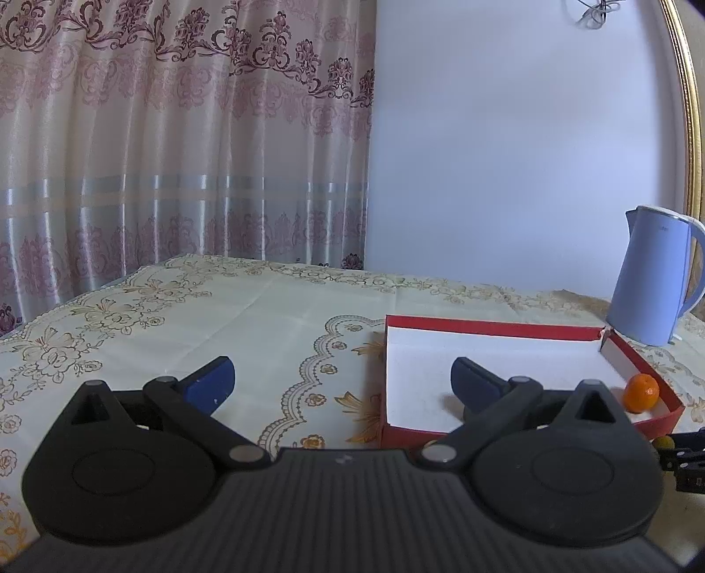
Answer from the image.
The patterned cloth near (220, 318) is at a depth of 40.8cm.
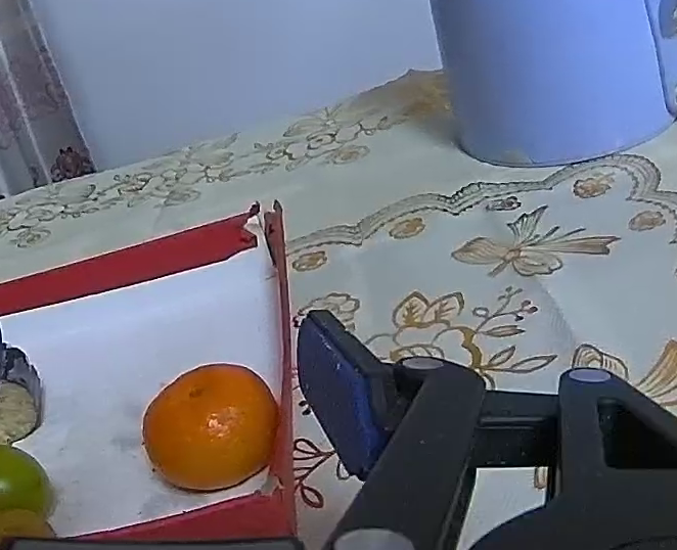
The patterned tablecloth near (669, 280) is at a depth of 28.6cm.
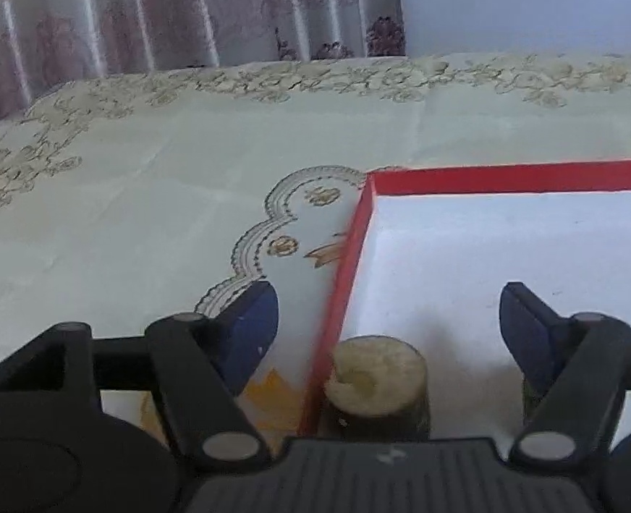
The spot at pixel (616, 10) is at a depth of 85.0cm.
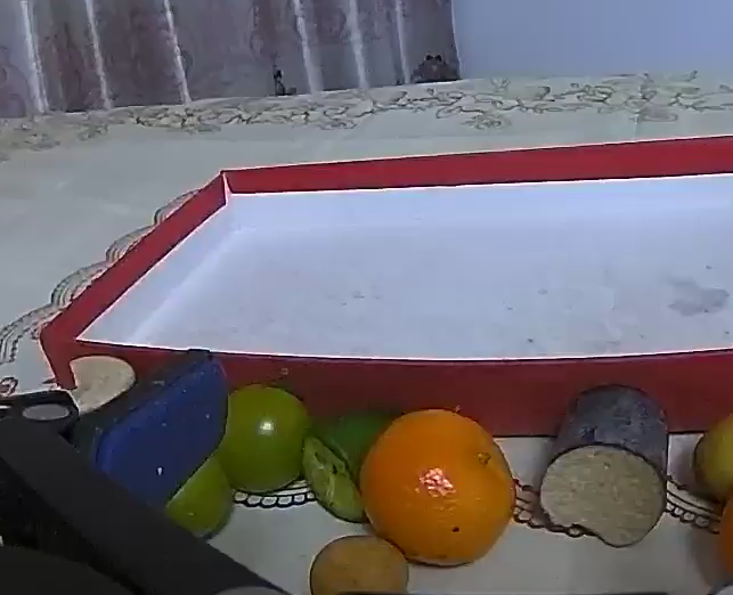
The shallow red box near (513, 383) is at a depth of 26.4cm.
